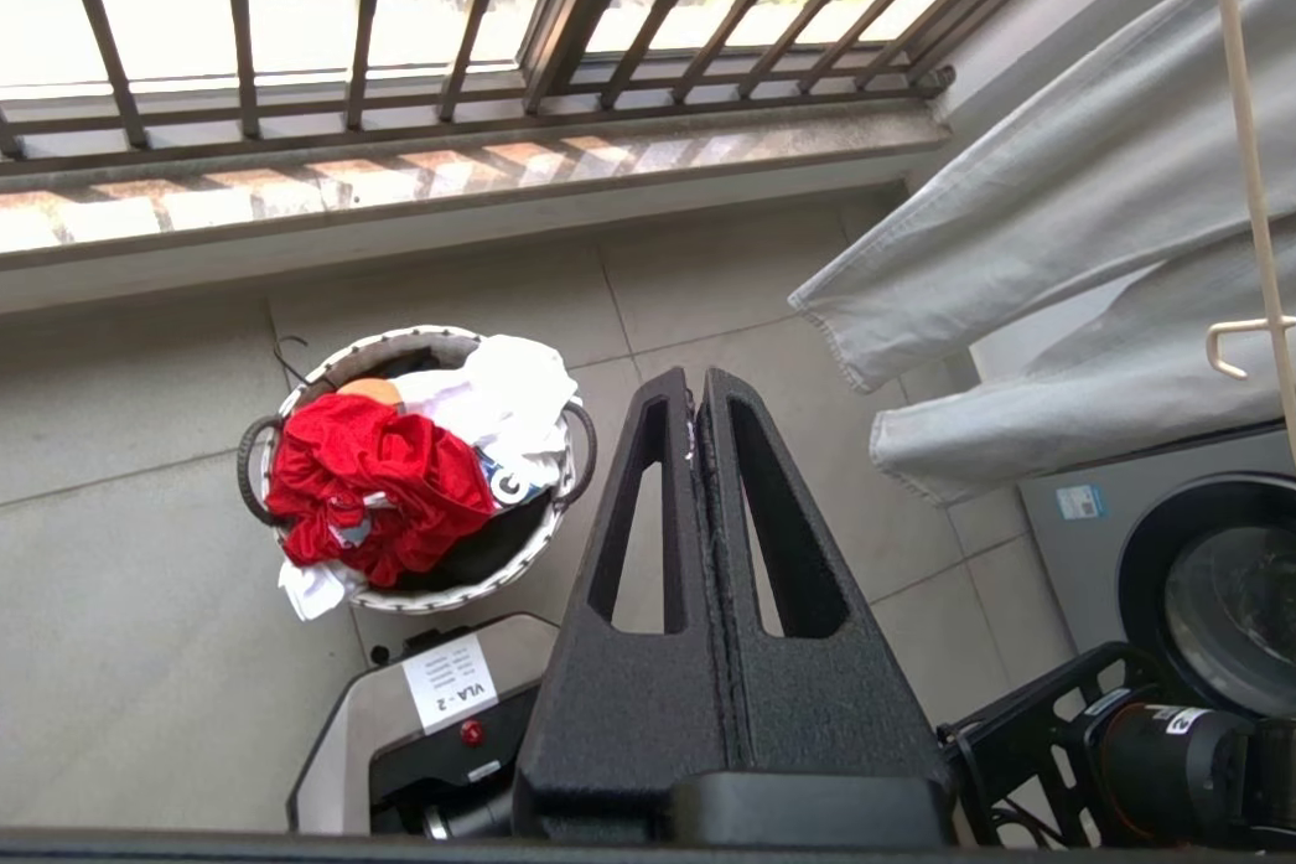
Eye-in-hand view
Q: Would you mind estimating how wide the red garment is?
(A) 783 mm (B) 252 mm (C) 444 mm
A: (B) 252 mm
Q: From the camera's point of view, is the laundry basket or the red garment farther away?
(A) the red garment (B) the laundry basket
A: (B) the laundry basket
Q: Distance, the red garment seen at 358,450 to the washing machine seen at 1240,568?
(A) 1616 mm (B) 3537 mm
A: (A) 1616 mm
